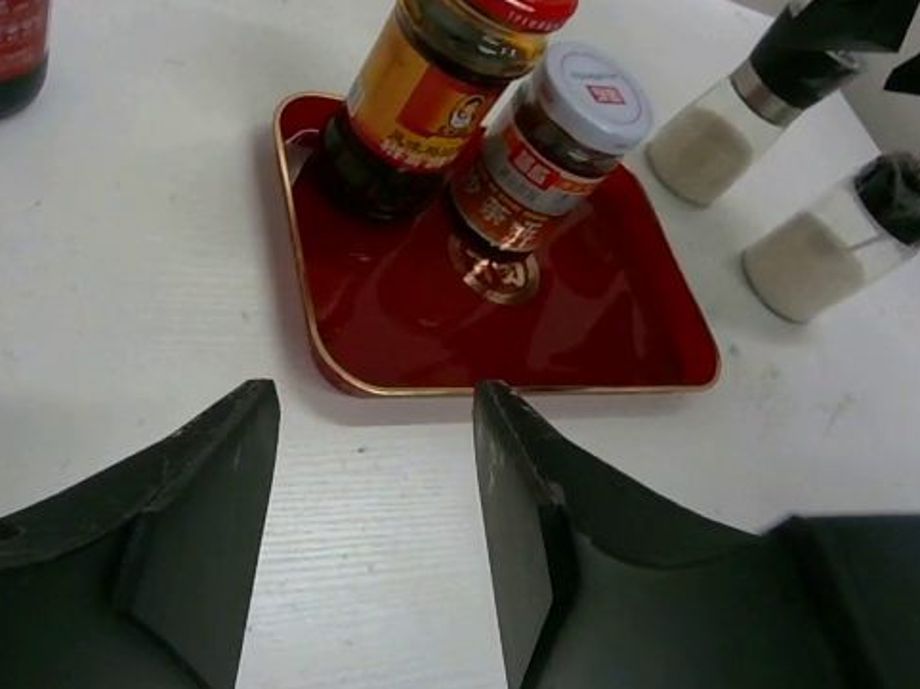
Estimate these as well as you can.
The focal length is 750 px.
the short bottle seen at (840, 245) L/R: right
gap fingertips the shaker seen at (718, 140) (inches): 16.3
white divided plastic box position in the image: not in frame
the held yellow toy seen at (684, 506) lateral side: not found
